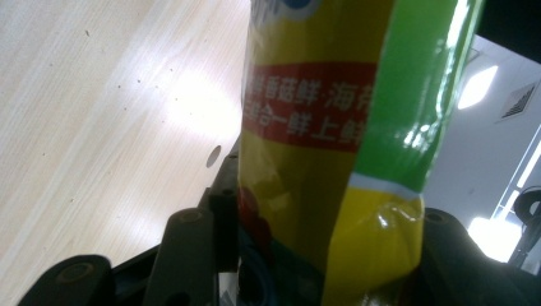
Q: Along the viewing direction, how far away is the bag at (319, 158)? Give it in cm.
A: roughly 5.5cm
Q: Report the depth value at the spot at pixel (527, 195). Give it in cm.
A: roughly 150.0cm
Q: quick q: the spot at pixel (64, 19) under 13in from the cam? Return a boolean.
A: true
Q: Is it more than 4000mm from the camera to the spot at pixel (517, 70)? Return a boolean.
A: false
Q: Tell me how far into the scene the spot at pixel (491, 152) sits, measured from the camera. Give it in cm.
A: roughly 241.9cm
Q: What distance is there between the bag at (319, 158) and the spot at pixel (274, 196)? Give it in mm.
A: roughly 14mm
